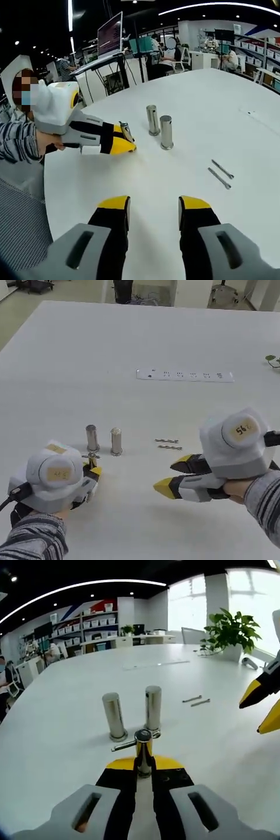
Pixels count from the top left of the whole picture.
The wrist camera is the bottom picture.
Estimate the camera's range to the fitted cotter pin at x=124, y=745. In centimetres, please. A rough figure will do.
9 centimeters.
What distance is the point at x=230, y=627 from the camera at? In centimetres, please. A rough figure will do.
49 centimeters.
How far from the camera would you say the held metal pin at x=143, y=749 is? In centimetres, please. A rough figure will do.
9 centimeters.
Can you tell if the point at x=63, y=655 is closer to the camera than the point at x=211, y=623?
No.
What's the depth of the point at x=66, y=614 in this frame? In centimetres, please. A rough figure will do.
356 centimeters.
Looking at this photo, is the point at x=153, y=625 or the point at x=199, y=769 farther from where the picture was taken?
The point at x=153, y=625.
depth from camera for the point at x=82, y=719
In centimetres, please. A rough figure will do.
20 centimeters.
